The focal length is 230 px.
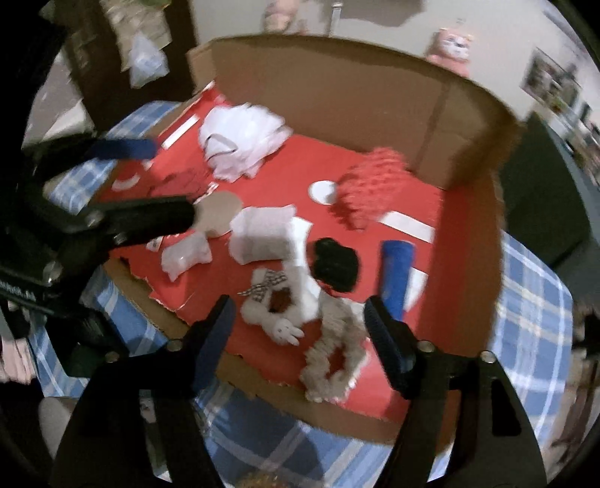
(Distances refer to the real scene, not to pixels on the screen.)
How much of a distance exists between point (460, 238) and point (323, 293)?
5.67 inches

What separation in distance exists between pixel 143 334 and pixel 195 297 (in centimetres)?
6.9

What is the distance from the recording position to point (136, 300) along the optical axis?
146 millimetres

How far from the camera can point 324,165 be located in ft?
0.835

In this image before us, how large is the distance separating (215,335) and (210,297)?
103 mm

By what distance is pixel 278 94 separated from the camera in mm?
241

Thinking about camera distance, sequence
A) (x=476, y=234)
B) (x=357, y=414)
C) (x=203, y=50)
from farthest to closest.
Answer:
(x=203, y=50)
(x=476, y=234)
(x=357, y=414)

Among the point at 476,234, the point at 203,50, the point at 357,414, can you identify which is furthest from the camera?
the point at 203,50

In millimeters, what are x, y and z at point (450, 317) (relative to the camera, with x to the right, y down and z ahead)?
(121, 62, 147)

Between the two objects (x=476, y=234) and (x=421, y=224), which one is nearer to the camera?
(x=476, y=234)

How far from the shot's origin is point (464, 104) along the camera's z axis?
145 millimetres

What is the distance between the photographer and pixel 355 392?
0.145 meters

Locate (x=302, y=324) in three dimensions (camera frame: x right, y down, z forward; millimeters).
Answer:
(3, 63, 164)

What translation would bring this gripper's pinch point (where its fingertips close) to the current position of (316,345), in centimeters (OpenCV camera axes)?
(1.2, 4.0, 2.6)

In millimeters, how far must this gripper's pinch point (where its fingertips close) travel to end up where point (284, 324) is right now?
38

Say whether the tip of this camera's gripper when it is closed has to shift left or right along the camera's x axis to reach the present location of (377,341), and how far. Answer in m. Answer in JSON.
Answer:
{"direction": "right", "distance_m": 0.034}

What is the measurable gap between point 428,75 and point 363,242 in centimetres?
17.3

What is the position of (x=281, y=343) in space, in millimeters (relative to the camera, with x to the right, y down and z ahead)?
(-12, 77, 159)

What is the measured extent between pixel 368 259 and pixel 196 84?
0.968 feet

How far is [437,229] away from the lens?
21.3 centimetres

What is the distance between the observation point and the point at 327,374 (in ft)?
0.495

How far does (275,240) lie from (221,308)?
0.337 feet

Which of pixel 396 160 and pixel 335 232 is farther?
pixel 335 232

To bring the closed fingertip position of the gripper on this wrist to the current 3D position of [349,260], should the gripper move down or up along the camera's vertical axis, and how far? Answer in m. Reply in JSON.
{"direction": "up", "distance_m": 0.021}

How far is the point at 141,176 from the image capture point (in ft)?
0.718

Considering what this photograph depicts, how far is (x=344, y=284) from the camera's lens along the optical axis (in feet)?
0.554

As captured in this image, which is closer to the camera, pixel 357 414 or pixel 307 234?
pixel 357 414
